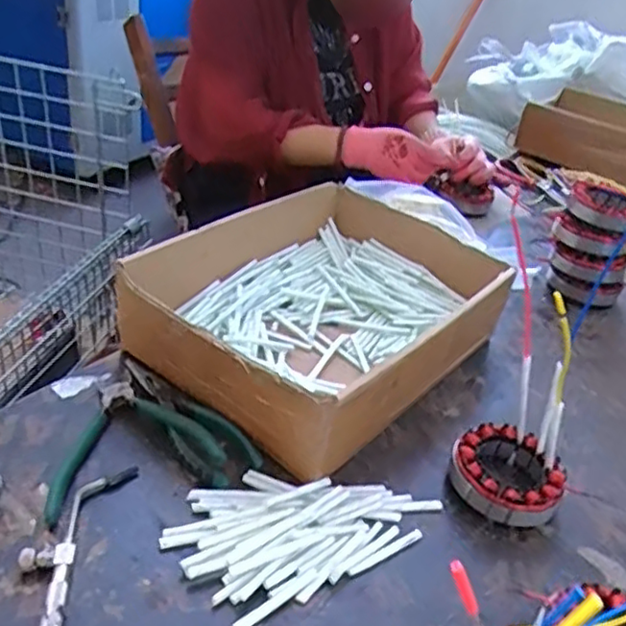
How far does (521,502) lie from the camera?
1.582 feet

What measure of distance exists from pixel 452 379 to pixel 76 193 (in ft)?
2.983

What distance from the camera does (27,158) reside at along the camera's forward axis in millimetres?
1300

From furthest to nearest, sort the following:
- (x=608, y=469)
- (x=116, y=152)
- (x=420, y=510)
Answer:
1. (x=116, y=152)
2. (x=608, y=469)
3. (x=420, y=510)

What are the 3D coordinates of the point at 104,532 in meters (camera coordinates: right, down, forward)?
(-0.143, 0.150, 0.448)

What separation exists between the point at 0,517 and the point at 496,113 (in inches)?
51.30

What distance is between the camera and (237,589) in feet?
1.361

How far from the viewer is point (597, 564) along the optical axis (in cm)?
48.1

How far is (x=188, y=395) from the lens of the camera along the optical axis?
559mm

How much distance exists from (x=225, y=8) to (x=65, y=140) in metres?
0.502

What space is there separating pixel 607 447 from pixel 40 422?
0.479 m

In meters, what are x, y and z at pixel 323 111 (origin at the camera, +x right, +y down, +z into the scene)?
(0.017, -0.332, 1.080)

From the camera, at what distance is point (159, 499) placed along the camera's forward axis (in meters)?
0.471

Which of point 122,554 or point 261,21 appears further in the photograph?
point 261,21

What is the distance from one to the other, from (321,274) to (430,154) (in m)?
0.313

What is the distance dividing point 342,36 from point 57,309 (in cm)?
62.5

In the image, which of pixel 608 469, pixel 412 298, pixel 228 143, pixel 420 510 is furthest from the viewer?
pixel 228 143

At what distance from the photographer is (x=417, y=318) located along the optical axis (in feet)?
2.180

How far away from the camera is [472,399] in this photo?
0.613 m

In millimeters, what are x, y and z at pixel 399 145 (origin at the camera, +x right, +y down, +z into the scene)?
(121, -233, 909)

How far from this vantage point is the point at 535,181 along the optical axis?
1072mm

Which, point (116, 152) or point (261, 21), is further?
point (116, 152)

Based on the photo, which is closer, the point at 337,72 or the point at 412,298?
the point at 412,298
